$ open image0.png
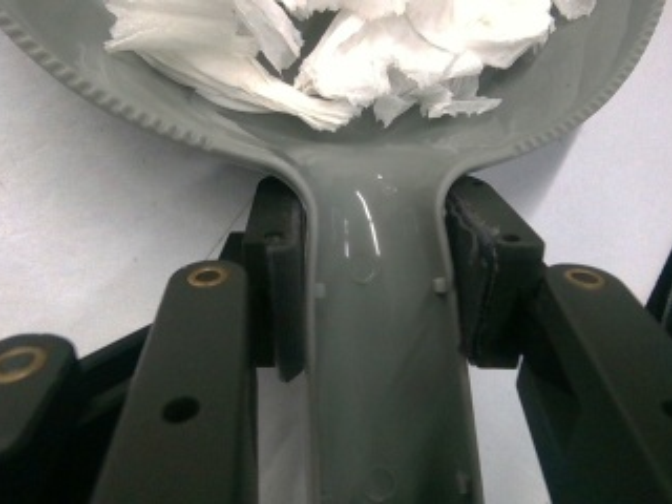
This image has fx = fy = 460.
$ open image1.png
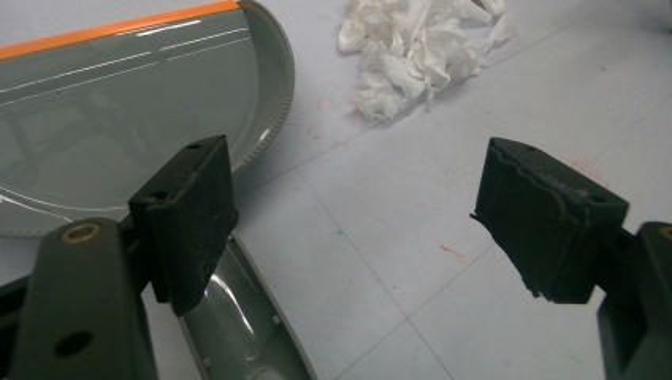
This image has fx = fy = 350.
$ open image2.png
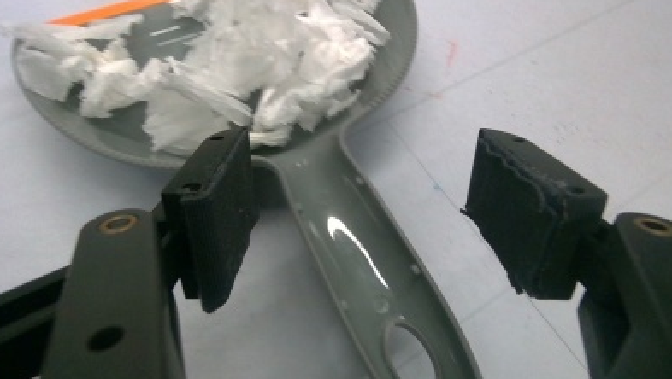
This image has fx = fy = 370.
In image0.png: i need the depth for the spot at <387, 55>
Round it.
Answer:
about 10cm
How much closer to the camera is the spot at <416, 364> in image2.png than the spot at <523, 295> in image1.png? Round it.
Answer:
4cm
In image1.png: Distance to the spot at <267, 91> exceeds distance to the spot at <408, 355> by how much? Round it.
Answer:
about 5cm
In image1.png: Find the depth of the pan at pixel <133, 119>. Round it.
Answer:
about 18cm
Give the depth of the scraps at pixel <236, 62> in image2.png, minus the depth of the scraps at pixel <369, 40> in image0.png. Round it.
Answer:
6cm
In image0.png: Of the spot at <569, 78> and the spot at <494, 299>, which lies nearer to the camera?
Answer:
the spot at <494, 299>
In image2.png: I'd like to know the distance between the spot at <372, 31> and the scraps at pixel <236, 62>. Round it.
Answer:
about 7cm
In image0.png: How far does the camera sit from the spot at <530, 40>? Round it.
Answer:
about 10cm
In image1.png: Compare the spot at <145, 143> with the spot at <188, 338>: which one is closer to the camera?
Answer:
the spot at <188, 338>
